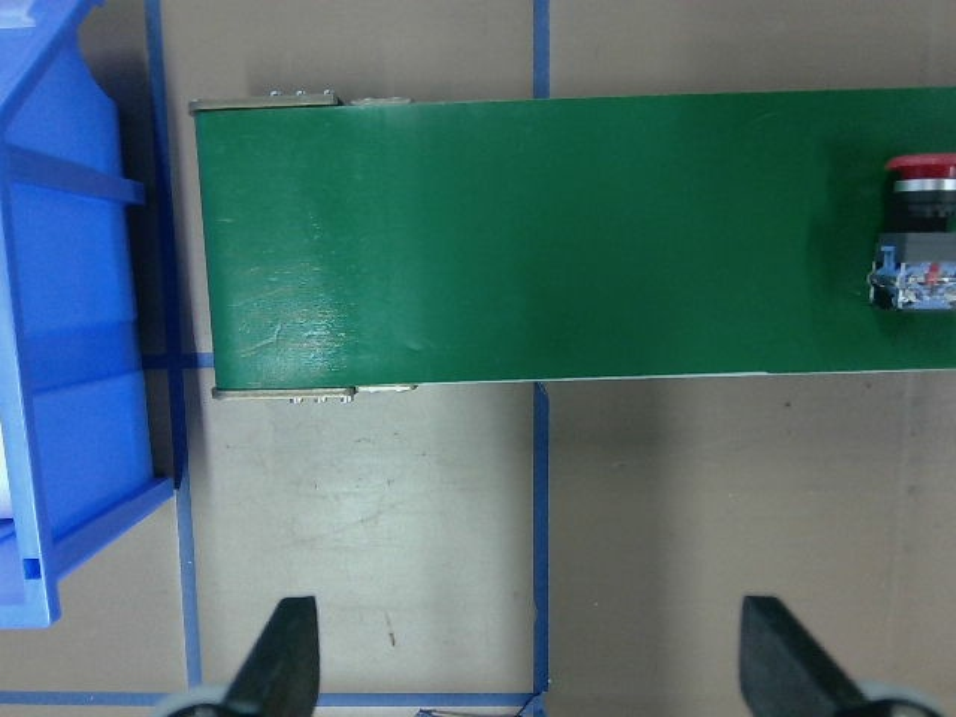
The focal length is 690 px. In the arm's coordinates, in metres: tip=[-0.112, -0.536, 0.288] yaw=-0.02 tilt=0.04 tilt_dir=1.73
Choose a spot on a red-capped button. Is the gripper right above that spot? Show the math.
Red-capped button: at (911, 165)
Where the gripper would land: (507, 415)
Offset right in the image ≈ 0.211 m
Offset up in the image ≈ 0.140 m
Image right, in the arm's axes = (cos(yaw), sin(yaw)) = (cos(-0.02), sin(-0.02)) = (1.000, -0.020)
Image up, in the arm's axes = (-sin(yaw), cos(yaw)) = (0.020, 1.000)
Move = offset right × image right + offset up × image up = 0.211 × (1.000, -0.020) + 0.140 × (0.020, 1.000) = (0.214, 0.136) m
Target = tip + move = (-0.112, -0.536) + (0.214, 0.136) = (0.102, -0.400) m
Distance to move = √(0.214² + 0.136²) = 0.254 m
Lined up (within 0.02 m)? 0.254 ≥ 0.02, so no
